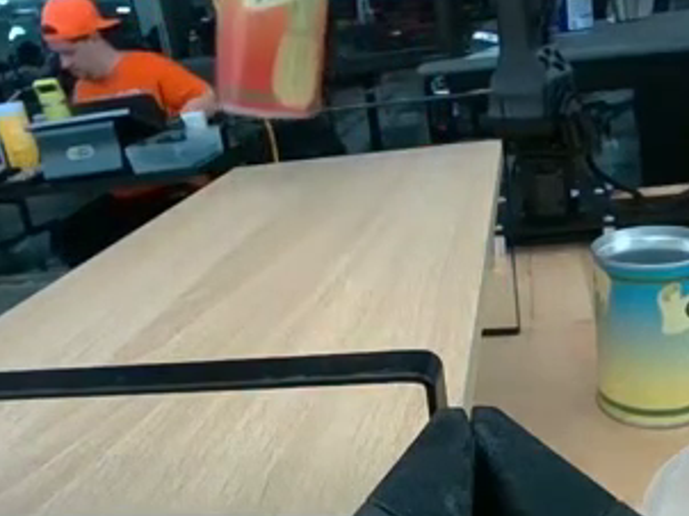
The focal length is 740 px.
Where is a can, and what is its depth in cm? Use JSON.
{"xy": [653, 261], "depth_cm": 39.8}
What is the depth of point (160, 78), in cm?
218.4
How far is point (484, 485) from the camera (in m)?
0.086
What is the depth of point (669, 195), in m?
0.756
